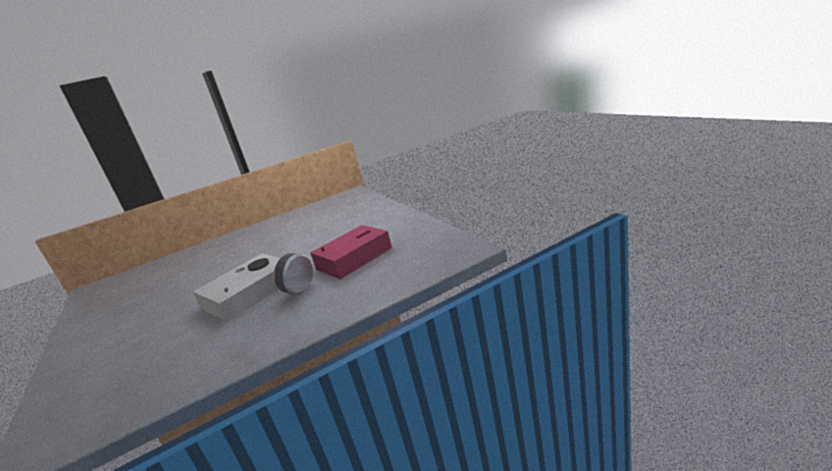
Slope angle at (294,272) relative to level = 90 degrees
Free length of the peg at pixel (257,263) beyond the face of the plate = 0.6 centimetres
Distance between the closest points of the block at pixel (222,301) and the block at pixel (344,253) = 4.5 centimetres
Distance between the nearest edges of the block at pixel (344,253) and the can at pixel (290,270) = 2.8 centimetres
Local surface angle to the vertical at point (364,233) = 88 degrees
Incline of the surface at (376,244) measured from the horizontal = 89 degrees
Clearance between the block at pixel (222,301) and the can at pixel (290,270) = 3.4 centimetres
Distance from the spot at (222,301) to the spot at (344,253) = 26.1 centimetres
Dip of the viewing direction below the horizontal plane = 24 degrees
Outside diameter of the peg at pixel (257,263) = 4.8 centimetres
